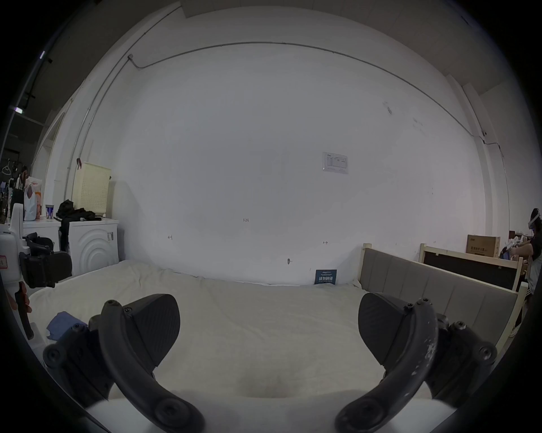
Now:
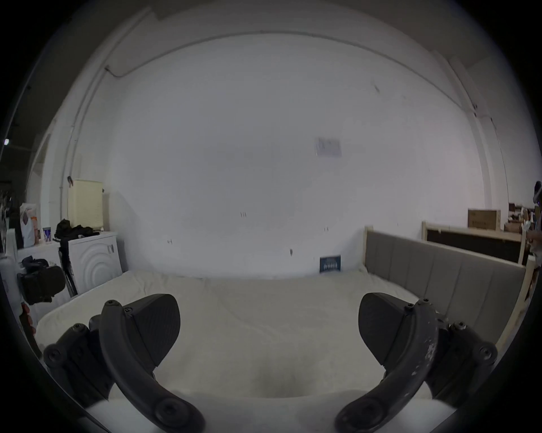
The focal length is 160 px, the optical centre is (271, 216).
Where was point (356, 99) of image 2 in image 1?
[367, 118]
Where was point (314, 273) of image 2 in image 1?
[308, 283]
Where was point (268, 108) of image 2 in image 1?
[281, 118]
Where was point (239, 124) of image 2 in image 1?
[252, 130]
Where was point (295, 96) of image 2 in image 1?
[308, 109]
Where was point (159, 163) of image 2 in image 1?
[169, 158]
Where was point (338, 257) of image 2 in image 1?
[334, 271]
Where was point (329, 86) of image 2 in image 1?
[343, 103]
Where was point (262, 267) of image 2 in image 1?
[258, 273]
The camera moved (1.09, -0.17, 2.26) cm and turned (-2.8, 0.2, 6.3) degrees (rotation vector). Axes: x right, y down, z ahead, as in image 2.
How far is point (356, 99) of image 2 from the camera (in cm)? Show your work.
In image 1: (367, 118)
Lens distortion: too large to triangulate
Estimated depth: about 112.6 cm
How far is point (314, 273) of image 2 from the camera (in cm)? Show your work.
In image 1: (308, 283)
Lens distortion: small
Without the rotation = (308, 283) rotated by (2.8, -0.2, -6.3) degrees = (313, 270)
Disparity in y = 270 - 273 = -3 px, too small to triangulate
Estimated depth: about 117.5 cm
